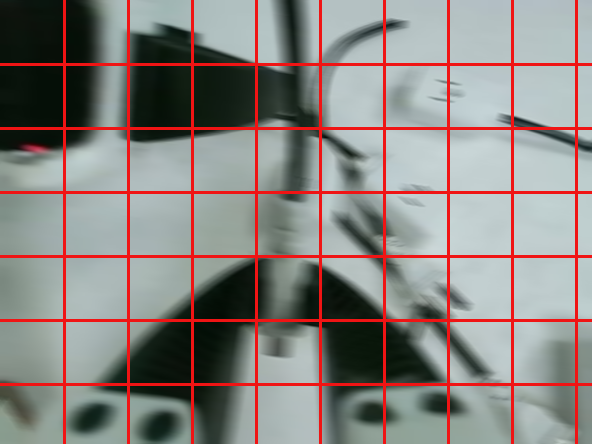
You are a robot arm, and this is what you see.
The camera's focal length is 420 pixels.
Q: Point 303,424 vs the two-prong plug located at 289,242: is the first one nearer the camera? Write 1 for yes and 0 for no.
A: 0
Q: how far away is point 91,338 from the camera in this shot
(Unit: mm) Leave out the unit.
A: 230
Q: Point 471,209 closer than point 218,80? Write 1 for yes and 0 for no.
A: 0
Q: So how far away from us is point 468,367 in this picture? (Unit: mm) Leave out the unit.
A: 208
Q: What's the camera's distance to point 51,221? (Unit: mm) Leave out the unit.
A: 260
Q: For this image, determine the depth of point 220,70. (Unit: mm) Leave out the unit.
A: 119
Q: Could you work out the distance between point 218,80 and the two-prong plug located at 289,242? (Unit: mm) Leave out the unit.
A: 51
